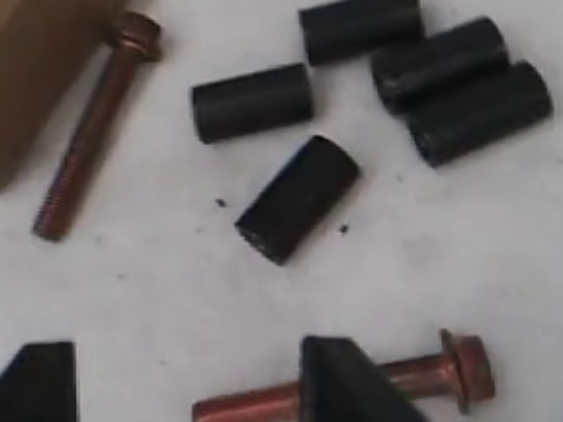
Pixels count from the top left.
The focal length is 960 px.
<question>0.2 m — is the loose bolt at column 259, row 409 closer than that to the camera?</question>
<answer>no</answer>
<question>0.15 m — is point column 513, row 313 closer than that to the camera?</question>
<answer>no</answer>
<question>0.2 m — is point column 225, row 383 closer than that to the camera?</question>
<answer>no</answer>
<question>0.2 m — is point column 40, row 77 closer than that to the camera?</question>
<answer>no</answer>
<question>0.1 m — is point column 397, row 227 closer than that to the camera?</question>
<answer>no</answer>
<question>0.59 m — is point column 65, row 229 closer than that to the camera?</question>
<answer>yes</answer>
